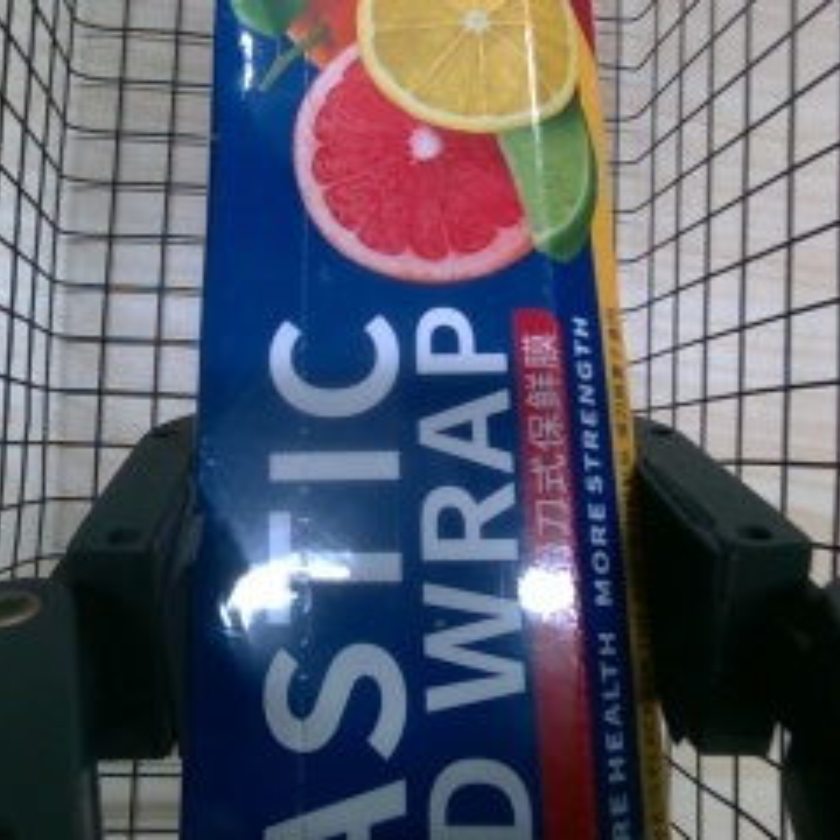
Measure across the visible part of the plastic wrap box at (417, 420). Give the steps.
Actual size ≈ 4.8 cm
Edge pixels: (201, 420), (631, 420)
Size in pixels = 631 − 201 = 430 px
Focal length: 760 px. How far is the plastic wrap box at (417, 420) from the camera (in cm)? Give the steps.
Distance = focal length × actual size ÷ size in pixels = 760 × 4.8 ÷ 430 = 8.5 cm
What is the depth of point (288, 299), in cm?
8.6
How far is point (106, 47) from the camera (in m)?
0.190
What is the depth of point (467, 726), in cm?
7.7
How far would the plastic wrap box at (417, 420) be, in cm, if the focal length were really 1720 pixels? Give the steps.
Distance = focal length × actual size ÷ size in pixels = 1720 × 4.8 ÷ 430 = 19.2 cm
